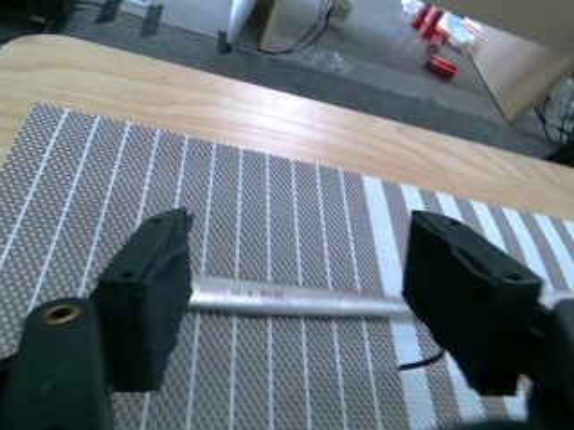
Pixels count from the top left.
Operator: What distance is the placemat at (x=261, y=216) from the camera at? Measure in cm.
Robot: about 16.5 centimeters
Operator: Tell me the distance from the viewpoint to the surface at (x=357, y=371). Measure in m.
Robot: about 0.141 meters
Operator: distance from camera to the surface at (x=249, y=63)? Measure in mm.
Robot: about 1360 millimeters
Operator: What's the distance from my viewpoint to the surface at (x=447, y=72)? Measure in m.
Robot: about 1.829 meters
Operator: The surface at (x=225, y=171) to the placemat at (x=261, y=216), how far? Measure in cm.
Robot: about 2.7 centimeters
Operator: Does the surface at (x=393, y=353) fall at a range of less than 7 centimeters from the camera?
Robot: nope
